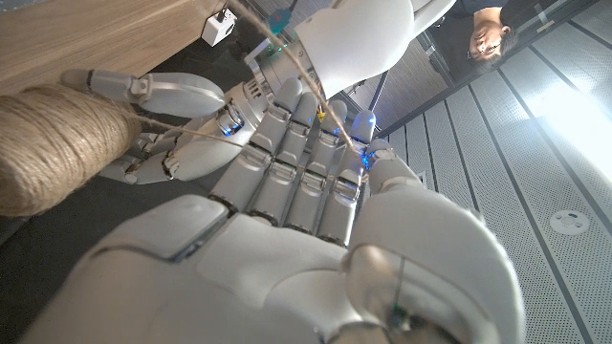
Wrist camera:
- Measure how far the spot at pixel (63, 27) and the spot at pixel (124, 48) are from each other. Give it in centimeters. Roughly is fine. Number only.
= 15
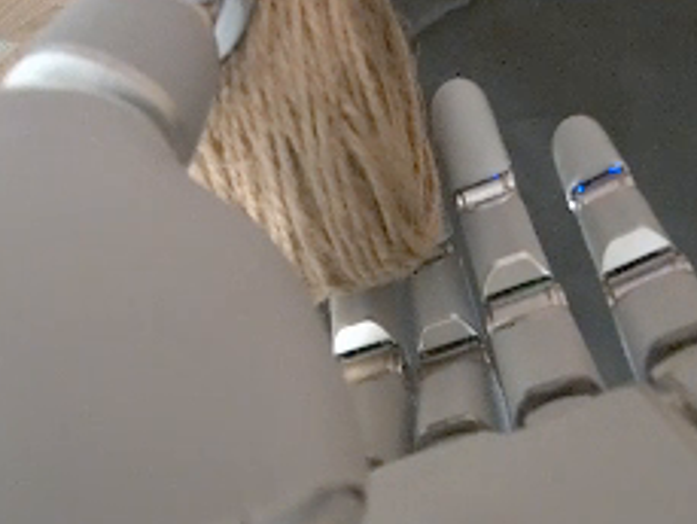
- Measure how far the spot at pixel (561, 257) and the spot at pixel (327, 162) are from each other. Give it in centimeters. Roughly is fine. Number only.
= 38
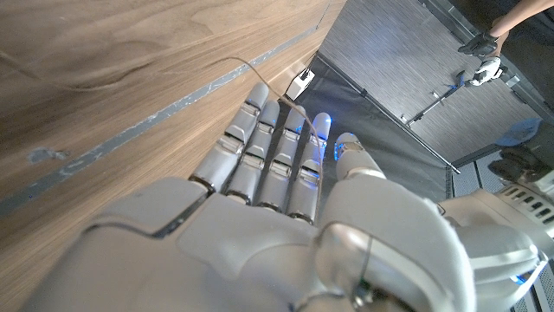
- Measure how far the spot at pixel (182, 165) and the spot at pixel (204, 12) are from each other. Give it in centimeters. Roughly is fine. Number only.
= 27
